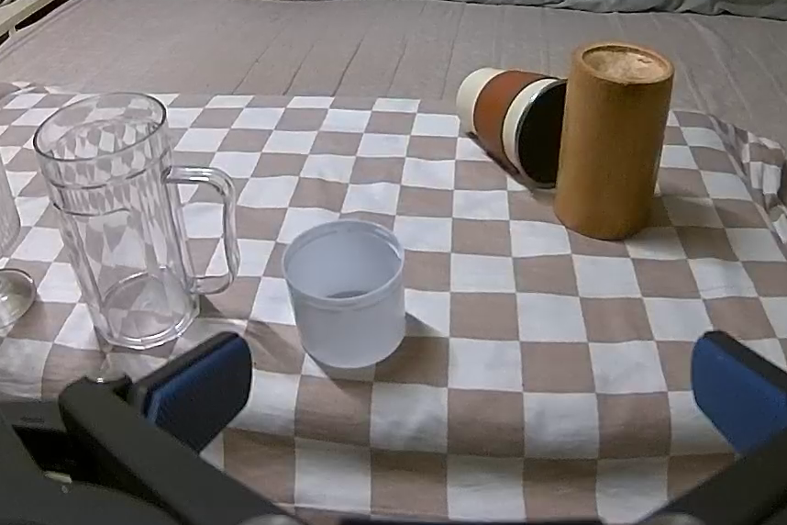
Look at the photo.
1. I need the width of the frosted tumbler near (342, 270). Measure in cm.
Approx. 5.9 centimetres
2. Before I go further, how long is the frosted tumbler near (342, 270)? Measure in cm.
Approx. 8.4 centimetres
